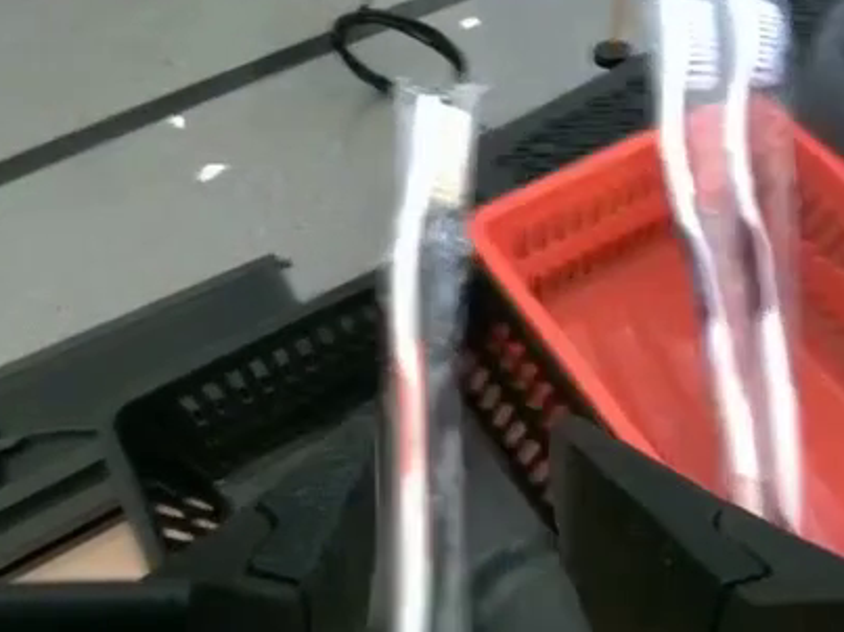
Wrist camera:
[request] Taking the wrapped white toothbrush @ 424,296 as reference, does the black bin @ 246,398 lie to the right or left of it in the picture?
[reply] left
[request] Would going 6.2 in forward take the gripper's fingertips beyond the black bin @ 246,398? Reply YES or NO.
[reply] YES
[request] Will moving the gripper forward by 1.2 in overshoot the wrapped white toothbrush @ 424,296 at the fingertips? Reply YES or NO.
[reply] NO
